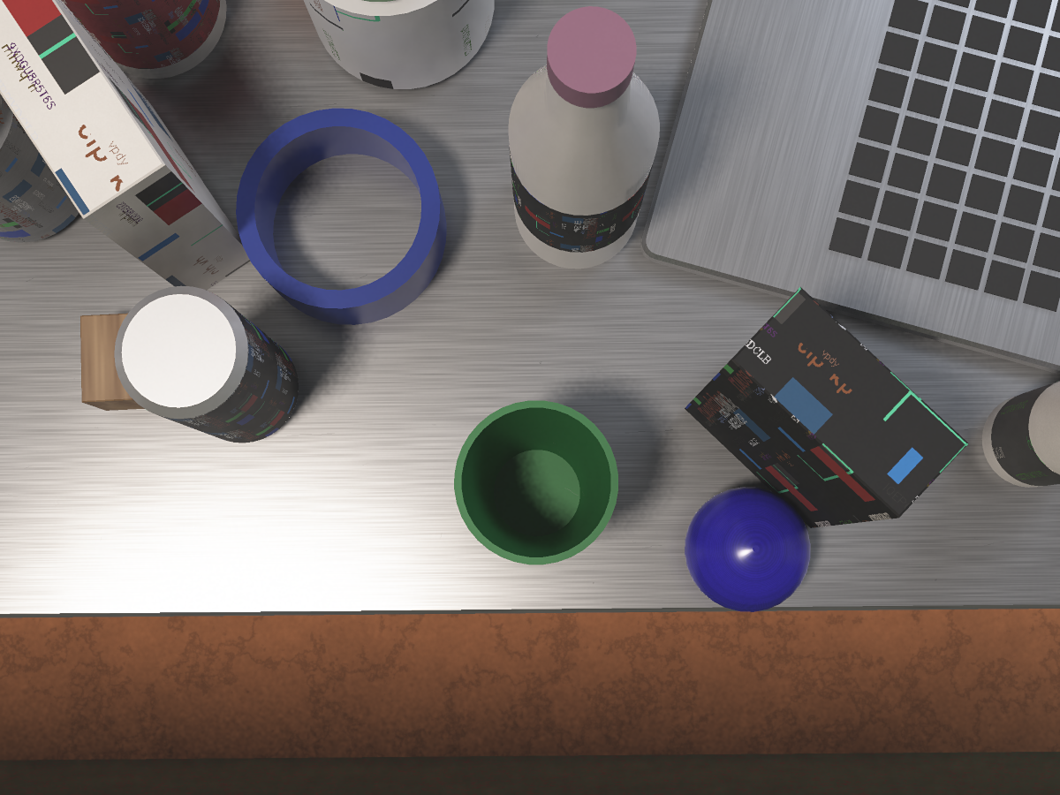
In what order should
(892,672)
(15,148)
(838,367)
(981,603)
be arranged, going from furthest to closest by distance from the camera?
1. (892,672)
2. (981,603)
3. (15,148)
4. (838,367)

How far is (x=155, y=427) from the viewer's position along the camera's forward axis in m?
0.728

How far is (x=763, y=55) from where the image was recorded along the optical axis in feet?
2.404

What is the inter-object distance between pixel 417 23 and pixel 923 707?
1.105 meters

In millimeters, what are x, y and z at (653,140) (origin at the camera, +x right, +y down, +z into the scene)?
(48, -100, 593)

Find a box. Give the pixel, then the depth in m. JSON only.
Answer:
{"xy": [111, 147], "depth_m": 0.561}

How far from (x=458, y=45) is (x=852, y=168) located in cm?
19.6

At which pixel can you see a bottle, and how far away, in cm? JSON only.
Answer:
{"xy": [582, 142], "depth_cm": 56.1}

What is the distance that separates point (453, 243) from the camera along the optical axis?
0.736 metres

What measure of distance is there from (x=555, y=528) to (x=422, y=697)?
0.875 m

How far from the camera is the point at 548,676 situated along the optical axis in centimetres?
155.0

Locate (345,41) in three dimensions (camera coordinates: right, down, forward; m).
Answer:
(-0.083, -0.161, 0.684)

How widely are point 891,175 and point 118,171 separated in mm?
365

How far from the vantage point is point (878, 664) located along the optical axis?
1.549m

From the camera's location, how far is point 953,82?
0.731 meters

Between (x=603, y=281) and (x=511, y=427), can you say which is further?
(x=603, y=281)

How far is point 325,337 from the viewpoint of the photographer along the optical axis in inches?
28.82

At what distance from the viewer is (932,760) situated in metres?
1.482

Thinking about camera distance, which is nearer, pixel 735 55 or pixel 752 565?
pixel 752 565
